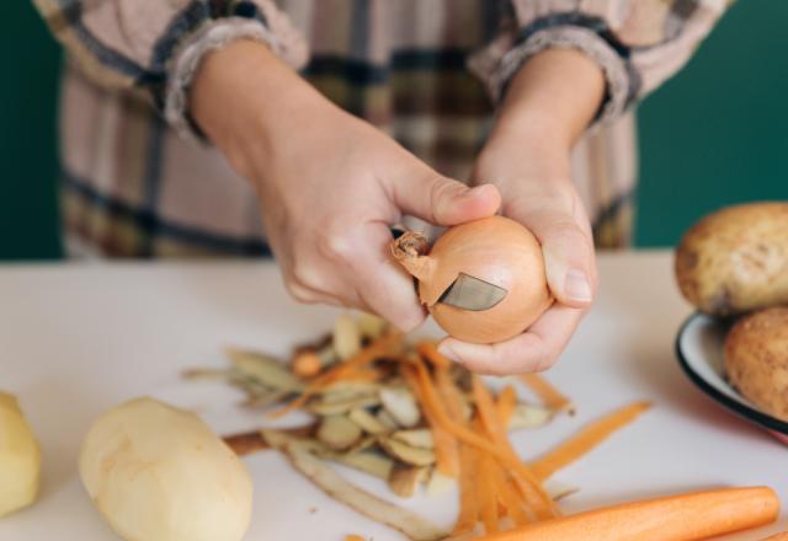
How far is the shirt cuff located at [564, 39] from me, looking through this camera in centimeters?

Around 75.4 centimeters.

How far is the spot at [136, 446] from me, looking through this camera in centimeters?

Around 59.2 centimeters.

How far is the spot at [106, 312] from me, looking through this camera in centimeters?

Around 81.9 centimeters.

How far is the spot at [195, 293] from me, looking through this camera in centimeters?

Around 85.5 centimeters.

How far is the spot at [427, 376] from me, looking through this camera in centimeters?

Around 70.6 centimeters.

